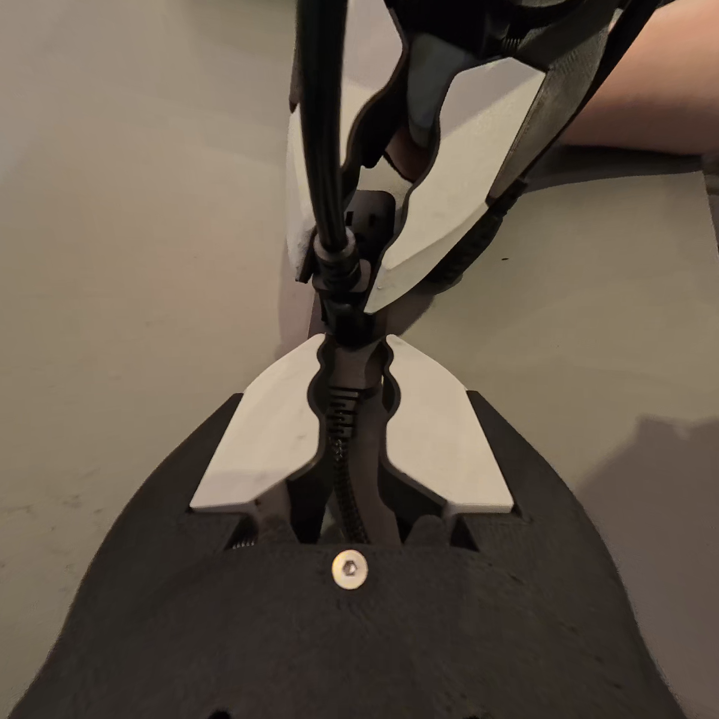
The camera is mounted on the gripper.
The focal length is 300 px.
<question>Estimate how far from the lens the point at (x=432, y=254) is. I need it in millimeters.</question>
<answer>108 mm</answer>
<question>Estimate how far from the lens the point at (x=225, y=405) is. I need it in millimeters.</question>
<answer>90 mm</answer>
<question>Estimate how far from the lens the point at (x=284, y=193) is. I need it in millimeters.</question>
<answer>202 mm</answer>
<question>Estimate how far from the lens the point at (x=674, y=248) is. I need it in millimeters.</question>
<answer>220 mm</answer>
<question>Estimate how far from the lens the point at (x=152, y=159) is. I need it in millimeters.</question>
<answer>199 mm</answer>
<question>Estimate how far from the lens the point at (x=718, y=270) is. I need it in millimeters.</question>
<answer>217 mm</answer>
